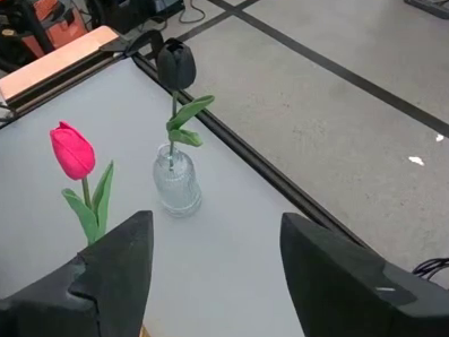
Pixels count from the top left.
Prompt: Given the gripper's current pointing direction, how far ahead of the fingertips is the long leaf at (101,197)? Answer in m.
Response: 0.185 m.

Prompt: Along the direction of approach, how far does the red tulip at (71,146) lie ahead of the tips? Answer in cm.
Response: 16.9 cm.

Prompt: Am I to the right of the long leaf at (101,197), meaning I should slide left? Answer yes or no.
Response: Yes.

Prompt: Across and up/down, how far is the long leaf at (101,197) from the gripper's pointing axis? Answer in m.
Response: Left: 0.082 m, down: 0.082 m.

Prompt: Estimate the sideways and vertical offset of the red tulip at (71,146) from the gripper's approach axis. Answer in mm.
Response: Left: 97 mm, down: 31 mm.

